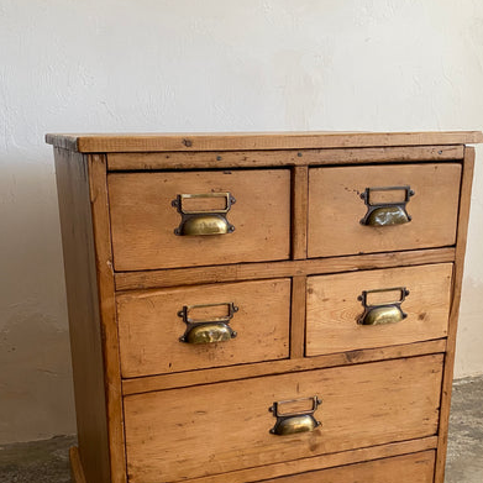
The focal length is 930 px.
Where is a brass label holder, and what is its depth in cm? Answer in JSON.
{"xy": [203, 215], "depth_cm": 133.1}
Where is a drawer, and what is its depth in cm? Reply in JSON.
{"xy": [252, 419], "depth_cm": 145.2}
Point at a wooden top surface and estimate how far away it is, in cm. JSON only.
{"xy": [261, 140], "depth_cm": 132.6}
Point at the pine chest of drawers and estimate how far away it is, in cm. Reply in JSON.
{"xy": [258, 362], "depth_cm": 142.6}
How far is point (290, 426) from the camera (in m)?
1.466
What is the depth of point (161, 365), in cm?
136.9
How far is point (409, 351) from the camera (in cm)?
152.1
